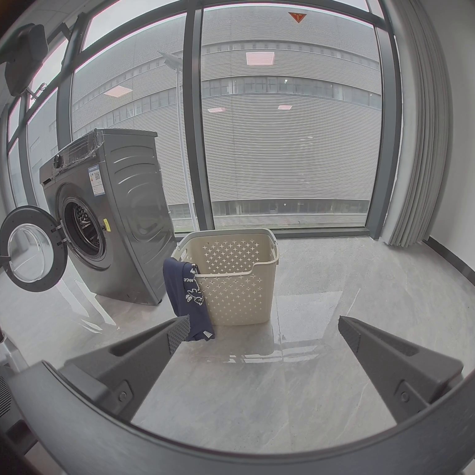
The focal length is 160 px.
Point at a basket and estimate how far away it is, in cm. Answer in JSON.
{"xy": [237, 261], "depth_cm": 76.2}
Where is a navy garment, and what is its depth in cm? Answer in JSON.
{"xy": [186, 297], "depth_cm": 47.0}
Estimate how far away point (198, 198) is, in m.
1.09
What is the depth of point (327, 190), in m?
1.24
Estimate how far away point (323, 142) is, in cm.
106.0
